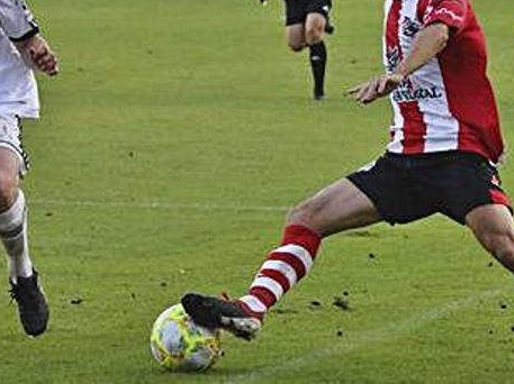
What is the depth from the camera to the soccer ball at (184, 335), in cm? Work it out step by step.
Edges: (149, 339), (220, 339)
True span across the line of sight ≈ 30.4 cm
Span in the image = 220 - 149 = 71 px
Focal length ≈ 2110 px
Distance from the camera = focal length × true span / span in the image = 2110 × 30.4 / 71 = 903.4 cm
